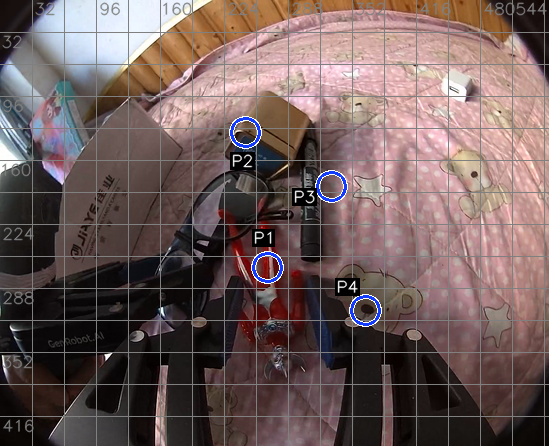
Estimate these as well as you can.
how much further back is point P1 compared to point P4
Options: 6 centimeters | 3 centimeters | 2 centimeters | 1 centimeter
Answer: 3 centimeters
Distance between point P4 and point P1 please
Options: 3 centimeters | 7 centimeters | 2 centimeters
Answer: 7 centimeters
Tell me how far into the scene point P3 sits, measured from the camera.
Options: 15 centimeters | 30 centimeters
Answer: 15 centimeters
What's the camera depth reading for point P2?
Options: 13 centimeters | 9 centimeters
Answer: 13 centimeters
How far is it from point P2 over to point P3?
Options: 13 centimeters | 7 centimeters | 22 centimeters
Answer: 7 centimeters
